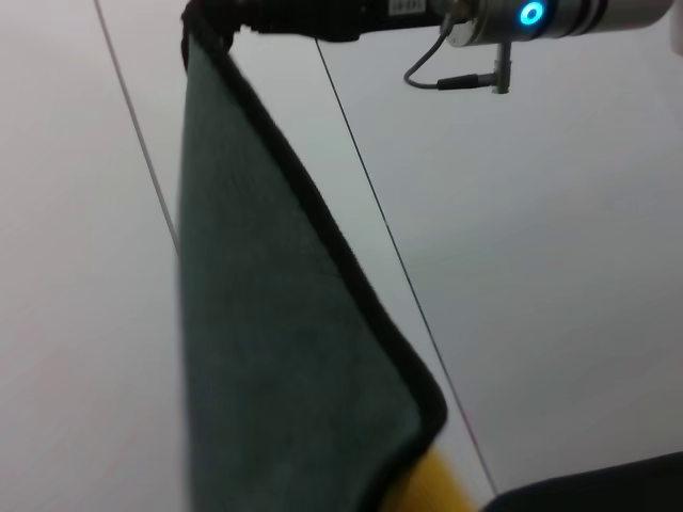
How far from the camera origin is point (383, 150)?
0.90m

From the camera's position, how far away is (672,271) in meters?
0.71

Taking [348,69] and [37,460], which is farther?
[348,69]

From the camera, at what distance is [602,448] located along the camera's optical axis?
2.435 feet

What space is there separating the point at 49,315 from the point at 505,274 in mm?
524

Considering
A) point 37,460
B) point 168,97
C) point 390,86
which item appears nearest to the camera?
point 37,460

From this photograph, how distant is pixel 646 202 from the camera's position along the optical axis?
73.4 cm

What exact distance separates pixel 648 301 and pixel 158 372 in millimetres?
527

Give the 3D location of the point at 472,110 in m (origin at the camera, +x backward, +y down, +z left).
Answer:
(-0.844, -0.193, -0.178)

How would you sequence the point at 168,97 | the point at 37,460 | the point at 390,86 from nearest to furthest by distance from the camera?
the point at 37,460 < the point at 168,97 < the point at 390,86

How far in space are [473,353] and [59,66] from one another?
56.3 centimetres

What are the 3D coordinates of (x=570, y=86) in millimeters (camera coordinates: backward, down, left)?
(-788, -208, -283)

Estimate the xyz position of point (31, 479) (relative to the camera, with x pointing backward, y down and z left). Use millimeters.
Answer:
(-467, 157, 216)

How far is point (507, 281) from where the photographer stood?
804 millimetres

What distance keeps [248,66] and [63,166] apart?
12.53 inches

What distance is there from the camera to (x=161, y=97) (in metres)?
0.67

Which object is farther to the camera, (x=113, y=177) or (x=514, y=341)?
(x=514, y=341)

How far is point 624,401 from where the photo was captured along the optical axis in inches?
28.85

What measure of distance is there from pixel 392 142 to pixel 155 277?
427mm

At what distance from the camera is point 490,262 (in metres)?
0.81

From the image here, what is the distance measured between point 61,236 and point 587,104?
598 millimetres

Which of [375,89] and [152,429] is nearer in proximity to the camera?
[152,429]

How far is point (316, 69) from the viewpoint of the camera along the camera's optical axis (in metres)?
0.92
